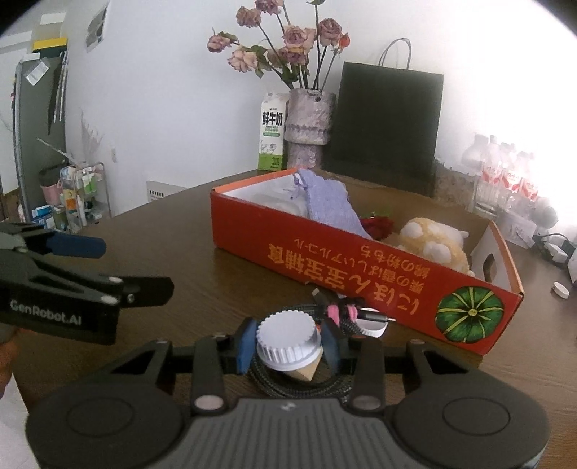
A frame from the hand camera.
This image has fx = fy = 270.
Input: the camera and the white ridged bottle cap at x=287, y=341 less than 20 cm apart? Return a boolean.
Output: true
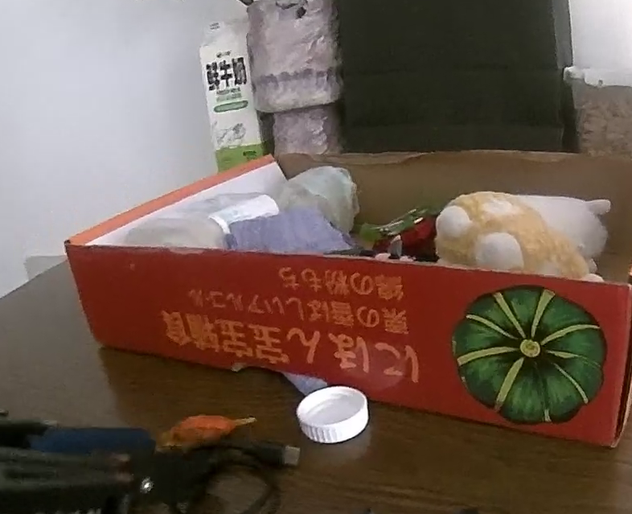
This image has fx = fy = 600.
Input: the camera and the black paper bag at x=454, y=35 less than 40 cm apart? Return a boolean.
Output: false
